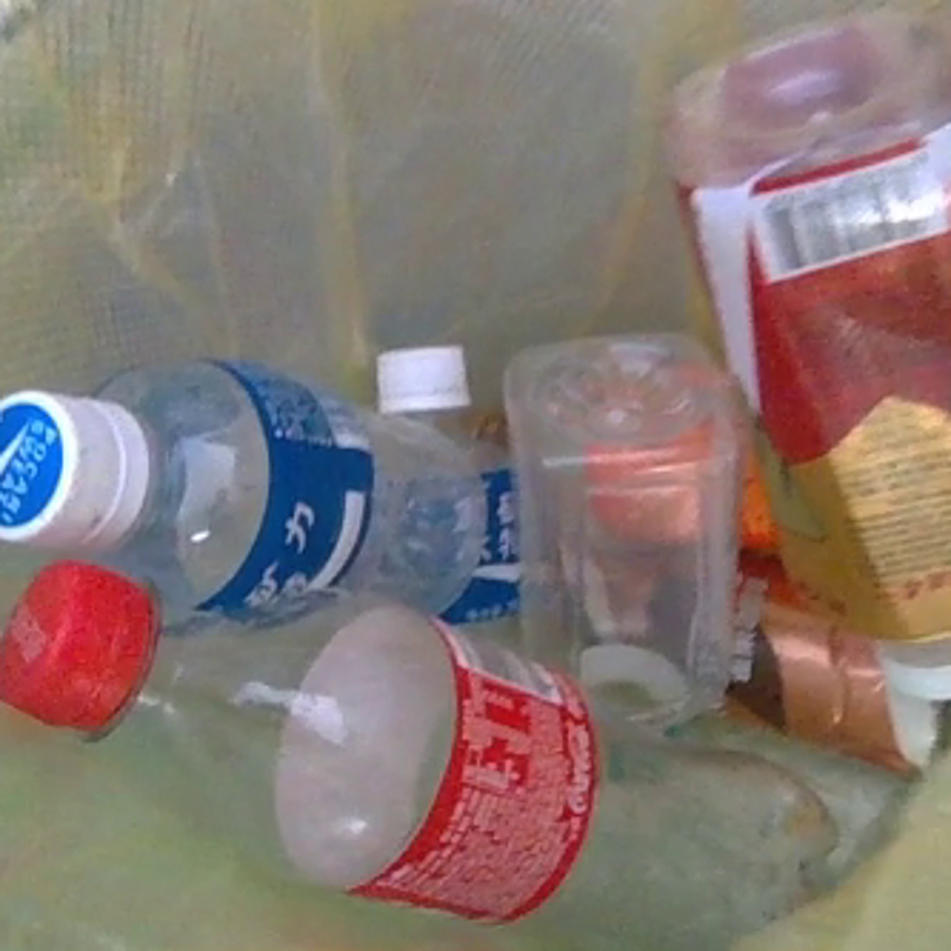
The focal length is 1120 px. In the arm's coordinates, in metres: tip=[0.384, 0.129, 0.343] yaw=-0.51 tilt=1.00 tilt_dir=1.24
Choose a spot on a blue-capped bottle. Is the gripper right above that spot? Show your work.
Blue-capped bottle: at (244, 489)
Spot straight below the gripper: (677, 930)
Gap right in the picture ≈ -0.069 m
Gap up in the picture ≈ 0.077 m
Picture right, in the arm's axes = (cos(yaw), sin(yaw)) = (cos(-0.51), sin(-0.51)) = (0.873, -0.488)
Picture up, in the arm's axes = (-sin(yaw), cos(yaw)) = (0.488, 0.873)
Move = gap right × picture right + gap up × picture up = -0.069 × (0.873, -0.488) + 0.077 × (0.488, 0.873) = (-0.023, 0.101) m
Goal = tip + move = (0.384, 0.129) + (-0.023, 0.101) = (0.361, 0.230) m
Distance to move = √((-0.023)² + 0.101²) = 0.104 m
Lined up (within 0.02 m)? 0.104 ≥ 0.02, so no
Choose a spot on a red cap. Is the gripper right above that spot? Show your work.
Red cap: at (78, 643)
Spot straight below the gripper: (677, 930)
Gap right in the picture ≈ -0.091 m
Gap up in the picture ≈ 0.041 m
Picture right, in the arm's axes = (cos(yaw), sin(yaw)) = (cos(-0.51), sin(-0.51)) = (0.873, -0.488)
Picture up, in the arm's axes = (-sin(yaw), cos(yaw)) = (0.488, 0.873)
Move = gap right × picture right + gap up × picture up = -0.091 × (0.873, -0.488) + 0.041 × (0.488, 0.873) = (-0.059, 0.080) m
Goal = tip + move = (0.384, 0.129) + (-0.059, 0.080) = (0.325, 0.209) m
Distance to move = √((-0.059)² + 0.080²) = 0.099 m
Lined up (within 0.02 m)? 0.099 ≥ 0.02, so no
